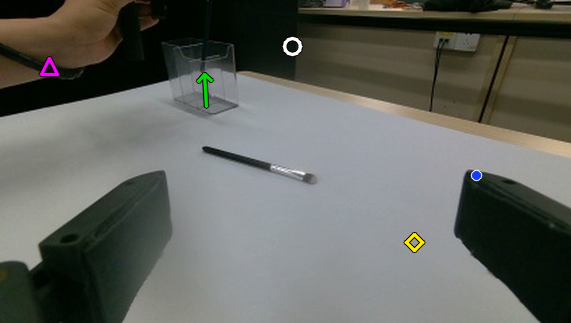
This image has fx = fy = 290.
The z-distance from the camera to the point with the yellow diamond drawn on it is 23 cm.
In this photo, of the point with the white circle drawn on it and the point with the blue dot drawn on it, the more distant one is the point with the white circle drawn on it.
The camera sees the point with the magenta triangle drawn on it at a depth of 31 cm.
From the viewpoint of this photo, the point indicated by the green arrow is 44 cm away.
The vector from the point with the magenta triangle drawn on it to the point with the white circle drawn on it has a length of 122 cm.
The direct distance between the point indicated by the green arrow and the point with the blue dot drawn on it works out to 42 cm.
